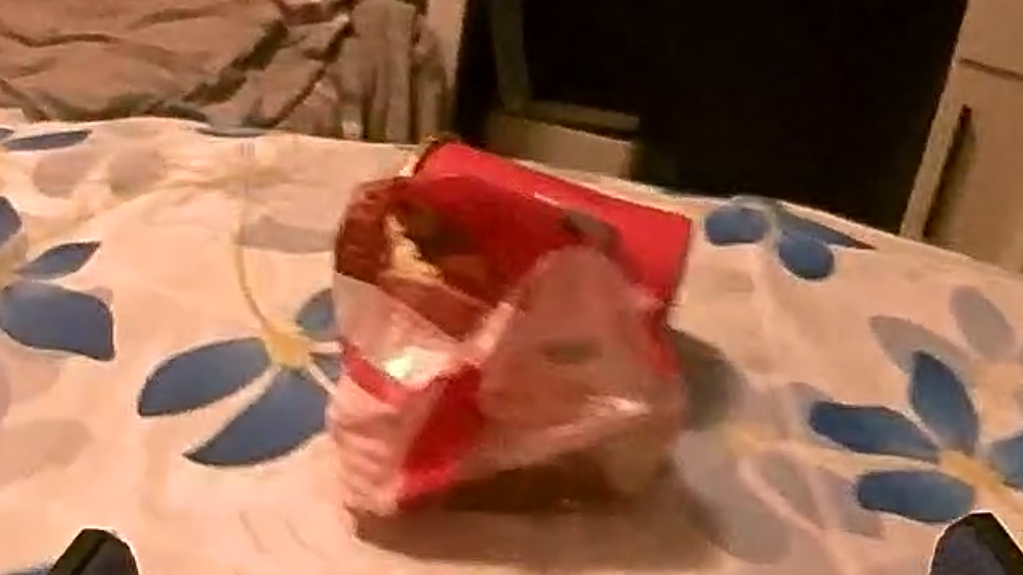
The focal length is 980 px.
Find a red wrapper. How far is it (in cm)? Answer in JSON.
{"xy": [498, 299], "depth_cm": 21.8}
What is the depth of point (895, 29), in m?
1.359
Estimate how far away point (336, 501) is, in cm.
23.3
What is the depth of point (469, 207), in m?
0.235
